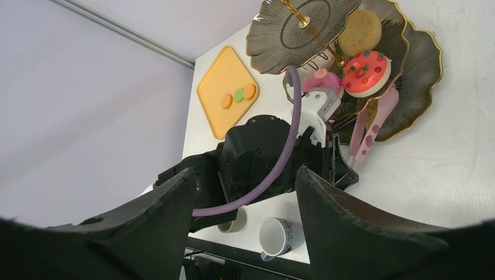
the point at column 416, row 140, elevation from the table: 0.0 cm
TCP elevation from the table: 37.3 cm
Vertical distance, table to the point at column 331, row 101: 19.6 cm
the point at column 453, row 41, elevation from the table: 0.0 cm
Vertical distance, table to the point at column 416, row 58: 3.0 cm
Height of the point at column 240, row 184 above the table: 28.6 cm
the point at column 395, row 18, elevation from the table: 13.8 cm
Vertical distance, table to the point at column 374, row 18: 15.4 cm
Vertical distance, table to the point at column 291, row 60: 24.9 cm
